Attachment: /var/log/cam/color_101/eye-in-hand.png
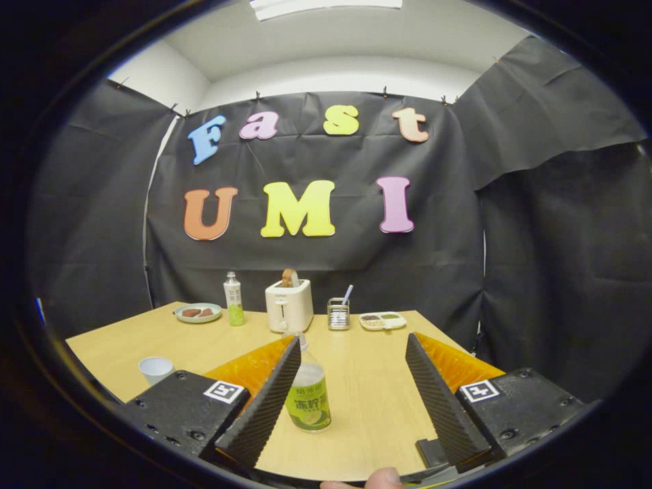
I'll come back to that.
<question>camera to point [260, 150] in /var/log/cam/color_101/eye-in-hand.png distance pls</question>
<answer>Roughly 39.5 in</answer>
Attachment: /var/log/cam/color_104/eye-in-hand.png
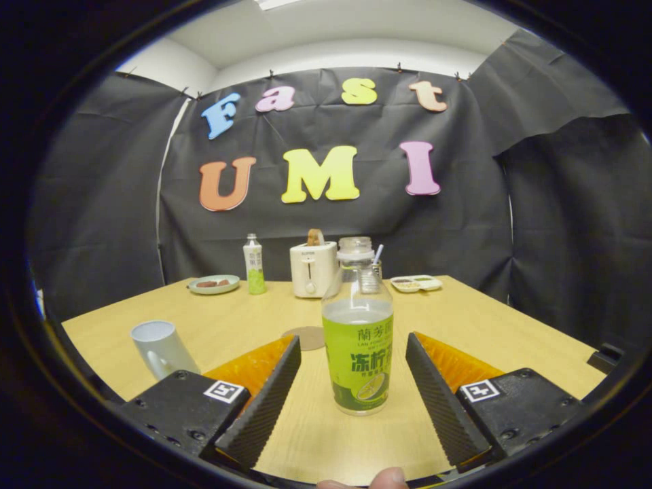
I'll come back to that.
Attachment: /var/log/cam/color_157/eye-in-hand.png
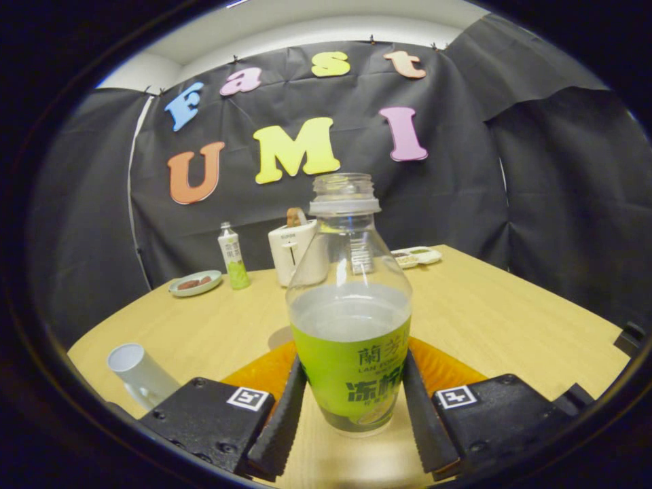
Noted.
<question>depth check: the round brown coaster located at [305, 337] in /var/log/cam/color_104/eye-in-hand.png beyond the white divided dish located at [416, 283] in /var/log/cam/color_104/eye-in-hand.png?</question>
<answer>No</answer>
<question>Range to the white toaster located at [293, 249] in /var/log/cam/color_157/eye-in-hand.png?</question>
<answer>Roughly 20.6 in</answer>
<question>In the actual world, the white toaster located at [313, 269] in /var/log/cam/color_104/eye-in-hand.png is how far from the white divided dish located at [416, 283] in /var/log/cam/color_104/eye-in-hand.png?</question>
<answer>Roughly 12.9 in</answer>
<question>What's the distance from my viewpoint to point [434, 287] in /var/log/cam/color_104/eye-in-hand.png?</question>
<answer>Roughly 23.4 in</answer>
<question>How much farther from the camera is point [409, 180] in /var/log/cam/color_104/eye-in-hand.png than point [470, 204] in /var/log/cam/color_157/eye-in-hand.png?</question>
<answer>4.6 in</answer>
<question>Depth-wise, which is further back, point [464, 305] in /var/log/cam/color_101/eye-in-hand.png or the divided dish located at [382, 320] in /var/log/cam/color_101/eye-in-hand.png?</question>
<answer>Point [464, 305] in /var/log/cam/color_101/eye-in-hand.png</answer>
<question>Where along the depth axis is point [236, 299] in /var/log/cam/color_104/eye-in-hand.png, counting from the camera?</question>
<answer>Roughly 24.5 in</answer>
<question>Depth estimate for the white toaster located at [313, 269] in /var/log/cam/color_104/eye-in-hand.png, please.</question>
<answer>Roughly 23.8 in</answer>
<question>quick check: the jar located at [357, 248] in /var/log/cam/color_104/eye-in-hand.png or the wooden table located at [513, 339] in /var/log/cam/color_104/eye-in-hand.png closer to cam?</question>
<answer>The jar</answer>
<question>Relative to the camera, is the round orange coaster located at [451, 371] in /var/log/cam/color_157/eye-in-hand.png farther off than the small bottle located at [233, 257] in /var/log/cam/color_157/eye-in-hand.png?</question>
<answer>No</answer>
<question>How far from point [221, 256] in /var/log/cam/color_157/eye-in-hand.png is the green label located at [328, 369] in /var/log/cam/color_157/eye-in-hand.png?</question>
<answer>Roughly 35.5 in</answer>
